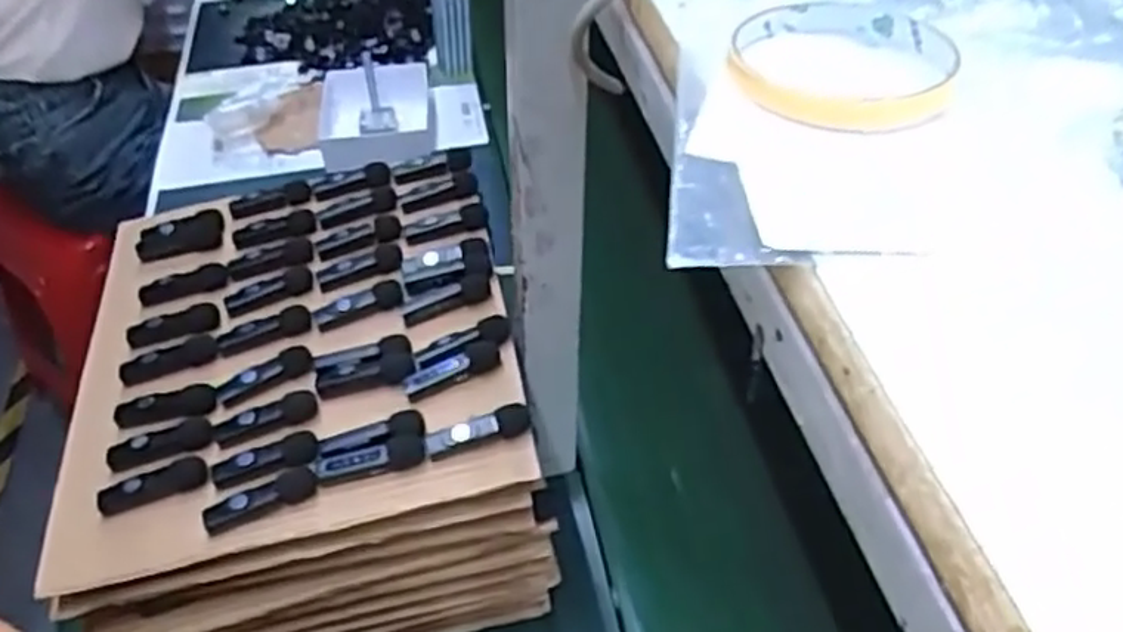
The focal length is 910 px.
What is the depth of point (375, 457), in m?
0.547
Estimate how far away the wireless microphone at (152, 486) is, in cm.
55.7
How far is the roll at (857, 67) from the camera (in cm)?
33.3
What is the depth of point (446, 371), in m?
0.587
